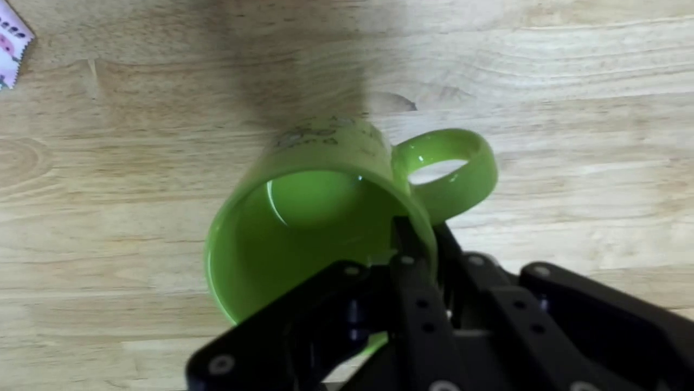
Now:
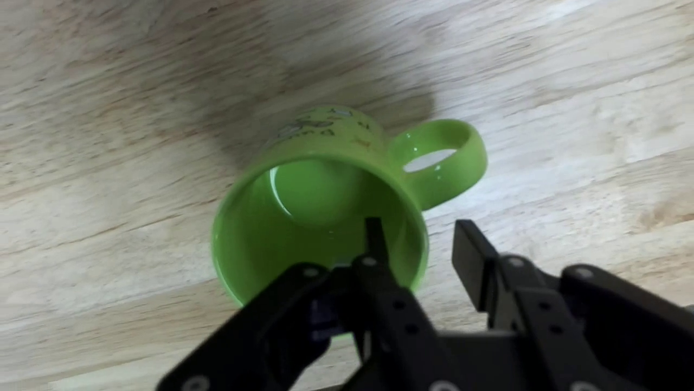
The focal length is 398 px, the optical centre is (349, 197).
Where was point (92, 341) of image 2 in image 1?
[174, 317]
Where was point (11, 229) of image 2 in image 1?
[145, 222]
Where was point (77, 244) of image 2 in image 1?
[194, 244]
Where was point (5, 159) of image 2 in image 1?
[164, 173]
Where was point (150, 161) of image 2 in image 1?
hidden
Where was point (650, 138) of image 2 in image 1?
[619, 257]
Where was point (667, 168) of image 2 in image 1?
[624, 277]
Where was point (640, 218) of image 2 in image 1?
hidden
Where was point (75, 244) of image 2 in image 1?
[192, 243]
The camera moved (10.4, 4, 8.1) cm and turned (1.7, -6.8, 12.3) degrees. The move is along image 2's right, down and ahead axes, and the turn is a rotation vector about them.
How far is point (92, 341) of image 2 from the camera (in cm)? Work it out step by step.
Same point in image 1: (174, 317)
Lens distortion: small
Without the rotation = (174, 317) rotated by (-1.7, 6.8, -12.3) degrees = (255, 354)
Shift in x = 255 − 92 = 163 px
Pixels from centre = 255 − 349 = -94 px
Depth = (focal length × move right − pixels from centre × move ahead) / shift = (398 × 10.4 − (-94) × 8.1) / 163 = (4139.2 − (-761.4)) / 163 = 4900.6 / 163 = 30.1 cm
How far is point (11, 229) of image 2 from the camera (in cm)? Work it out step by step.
Same point in image 1: (145, 222)
Lens distortion: small
Without the rotation = (145, 222) rotated by (-1.7, 6.8, -12.3) degrees = (211, 268)
Shift in x = 211 − 11 = 200 px
Pixels from centre = 211 − 349 = -138 px
Depth = (focal length × move right − pixels from centre × move ahead) / shift = (398 × 10.4 − (-138) × 8.1) / 200 = (4139.2 − (-1117.8)) / 200 = 5257 / 200 = 26.3 cm
